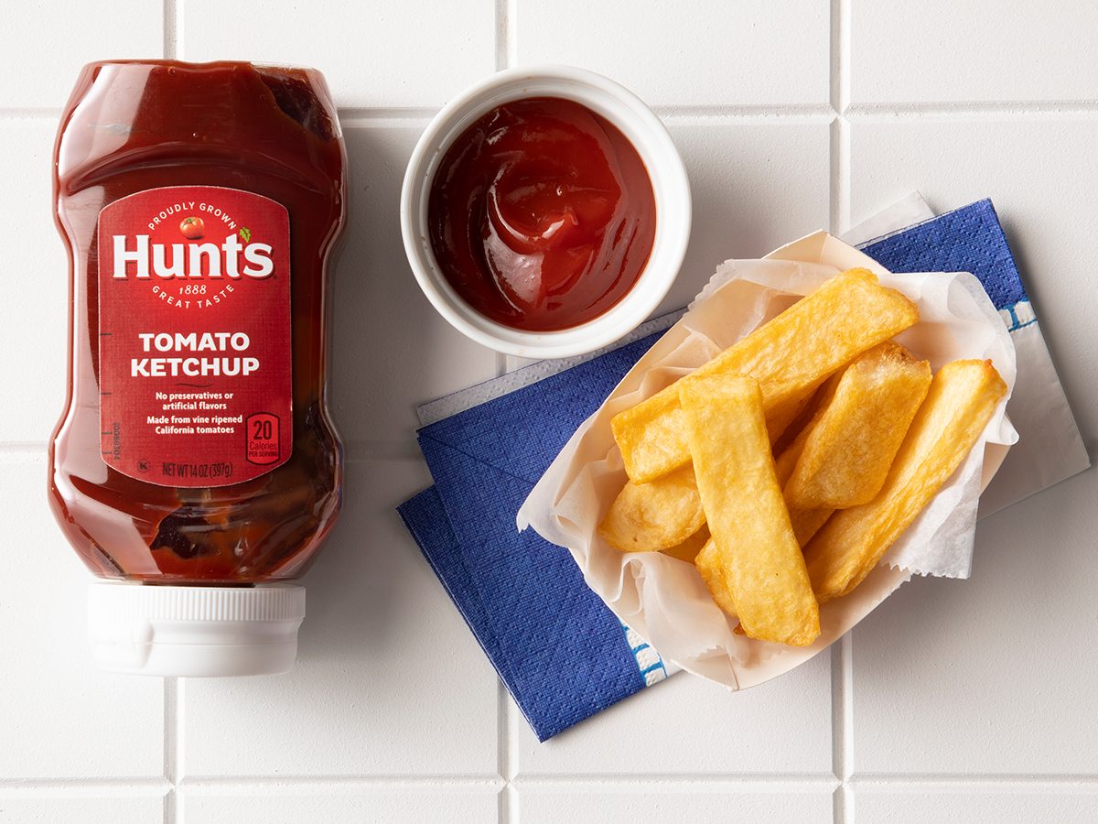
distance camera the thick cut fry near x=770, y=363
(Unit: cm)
roughly 41.6 cm

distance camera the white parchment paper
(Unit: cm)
roughly 44.4 cm

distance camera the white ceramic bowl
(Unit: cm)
roughly 43.9 cm

